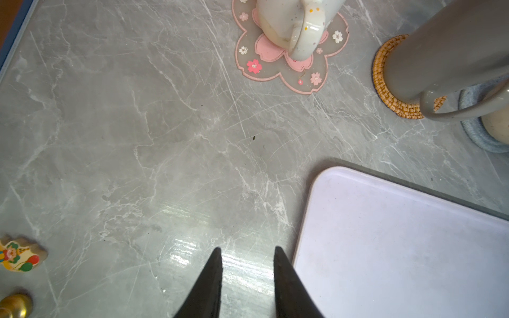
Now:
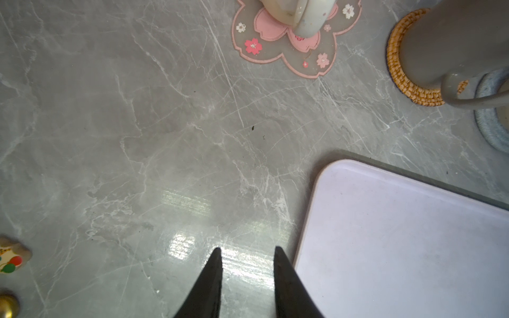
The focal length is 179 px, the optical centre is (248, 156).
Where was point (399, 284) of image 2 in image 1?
[392, 285]
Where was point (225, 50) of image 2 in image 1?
[229, 70]
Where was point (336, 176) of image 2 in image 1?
[329, 182]
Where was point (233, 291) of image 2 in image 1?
[236, 291]
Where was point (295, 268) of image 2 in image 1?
[294, 267]
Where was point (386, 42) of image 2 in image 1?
[372, 63]
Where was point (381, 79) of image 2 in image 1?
[368, 95]
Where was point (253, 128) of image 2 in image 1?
[254, 138]
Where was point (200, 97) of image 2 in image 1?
[207, 110]
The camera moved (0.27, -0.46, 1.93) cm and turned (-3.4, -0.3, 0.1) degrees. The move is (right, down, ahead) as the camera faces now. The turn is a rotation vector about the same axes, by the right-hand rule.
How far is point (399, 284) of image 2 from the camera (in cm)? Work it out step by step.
Same point in image 1: (392, 285)
Lens distortion: small, but non-square pixels can throw off triangulation
Depth ≈ 20.2 cm
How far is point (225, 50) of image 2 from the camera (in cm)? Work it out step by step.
Same point in image 1: (229, 70)
Lens distortion: small, but non-square pixels can throw off triangulation
Depth ≈ 19.6 cm
